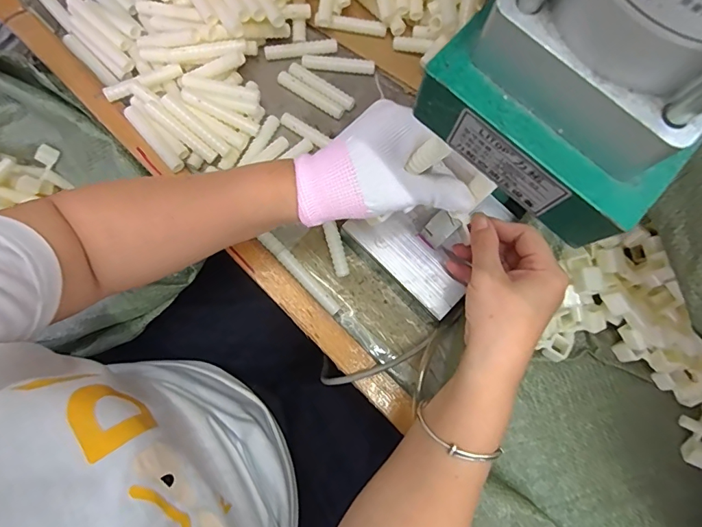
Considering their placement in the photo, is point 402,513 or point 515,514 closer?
point 402,513

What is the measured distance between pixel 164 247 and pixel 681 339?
42.8 centimetres

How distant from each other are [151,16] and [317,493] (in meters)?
0.548

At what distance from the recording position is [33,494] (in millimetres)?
198

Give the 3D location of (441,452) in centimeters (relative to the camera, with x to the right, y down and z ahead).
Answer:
(6.2, 13.0, 31.0)

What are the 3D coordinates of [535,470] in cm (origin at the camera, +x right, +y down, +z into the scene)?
(17.1, 19.1, 41.9)

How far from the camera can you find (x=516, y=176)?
0.563 ft

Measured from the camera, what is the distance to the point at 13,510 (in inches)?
7.41

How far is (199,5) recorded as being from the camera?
47.1 centimetres

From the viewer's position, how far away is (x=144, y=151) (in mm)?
431

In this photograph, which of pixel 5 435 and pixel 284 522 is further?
pixel 284 522

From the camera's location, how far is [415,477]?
0.318 meters

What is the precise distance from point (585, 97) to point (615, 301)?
309mm

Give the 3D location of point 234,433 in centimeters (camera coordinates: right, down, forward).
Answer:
(-10.3, 14.9, 39.3)

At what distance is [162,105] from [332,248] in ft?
0.704

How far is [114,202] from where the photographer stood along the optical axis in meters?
0.324

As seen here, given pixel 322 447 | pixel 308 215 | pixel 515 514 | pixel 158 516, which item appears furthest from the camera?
pixel 322 447

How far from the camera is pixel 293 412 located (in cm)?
52.4

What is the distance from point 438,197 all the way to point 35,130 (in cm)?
52.1

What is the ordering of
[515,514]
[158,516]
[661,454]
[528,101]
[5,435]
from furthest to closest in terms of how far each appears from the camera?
1. [661,454]
2. [515,514]
3. [158,516]
4. [5,435]
5. [528,101]

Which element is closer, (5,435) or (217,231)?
(5,435)

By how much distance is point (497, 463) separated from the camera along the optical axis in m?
0.422

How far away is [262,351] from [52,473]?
31.3cm
